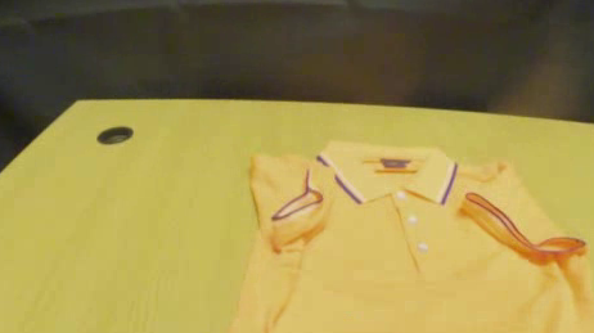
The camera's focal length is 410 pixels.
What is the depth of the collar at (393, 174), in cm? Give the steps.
Actual size: about 15.9 cm
Endpoints: (333, 171), (455, 179)
Size in pixels = sqrt((455 - 333)^2 + (179 - 171)^2) = 122 px
Depth = focal length * actual size / size in pixels = 410 * 15.9 / 122 = 53.4 cm
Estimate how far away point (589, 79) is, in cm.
75.2
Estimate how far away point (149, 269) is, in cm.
35.5
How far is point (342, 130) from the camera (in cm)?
64.8
